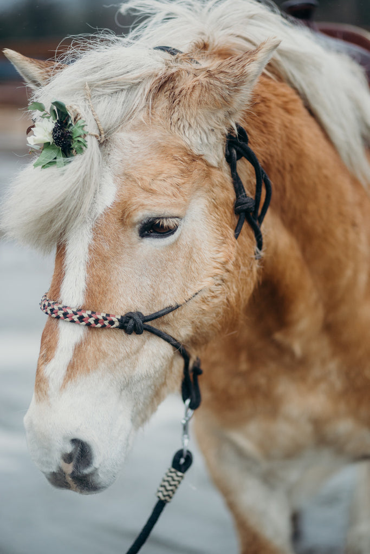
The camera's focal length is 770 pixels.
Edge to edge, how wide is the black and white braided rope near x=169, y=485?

Approx. 2cm

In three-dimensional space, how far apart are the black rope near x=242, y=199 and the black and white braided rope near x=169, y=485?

Approx. 37cm

